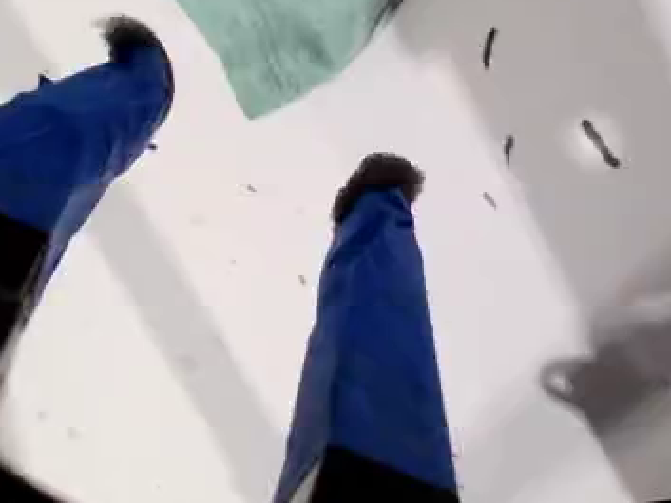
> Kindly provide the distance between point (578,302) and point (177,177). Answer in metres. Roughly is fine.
approximately 0.14 m
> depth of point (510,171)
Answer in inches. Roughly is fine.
approximately 10 in
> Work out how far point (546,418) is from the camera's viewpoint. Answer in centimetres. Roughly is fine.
approximately 28 cm
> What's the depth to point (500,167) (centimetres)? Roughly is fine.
approximately 25 cm
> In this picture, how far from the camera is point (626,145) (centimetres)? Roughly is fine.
approximately 23 cm
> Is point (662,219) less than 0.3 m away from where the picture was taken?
yes
